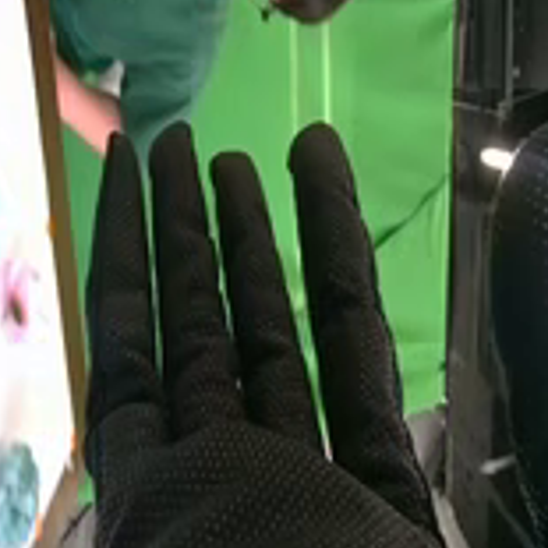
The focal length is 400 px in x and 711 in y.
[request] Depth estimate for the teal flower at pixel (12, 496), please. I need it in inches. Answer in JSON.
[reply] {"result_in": 10.8}
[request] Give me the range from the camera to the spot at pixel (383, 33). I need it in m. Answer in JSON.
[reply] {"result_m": 1.410}
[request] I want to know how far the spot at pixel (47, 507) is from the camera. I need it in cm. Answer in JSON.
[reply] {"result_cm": 36.5}
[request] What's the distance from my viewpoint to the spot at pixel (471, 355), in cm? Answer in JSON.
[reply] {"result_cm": 275.3}
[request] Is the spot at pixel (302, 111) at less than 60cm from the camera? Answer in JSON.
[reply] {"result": false}
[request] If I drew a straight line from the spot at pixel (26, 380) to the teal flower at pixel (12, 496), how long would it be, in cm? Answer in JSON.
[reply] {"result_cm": 8.1}
